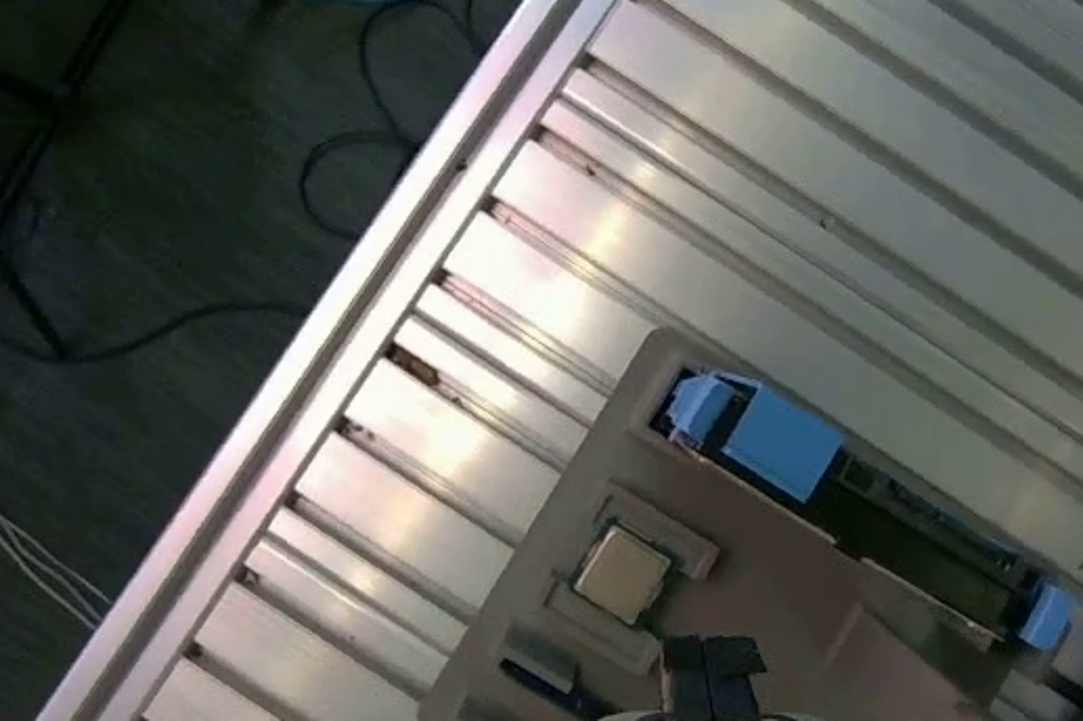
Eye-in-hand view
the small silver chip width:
1.3 in
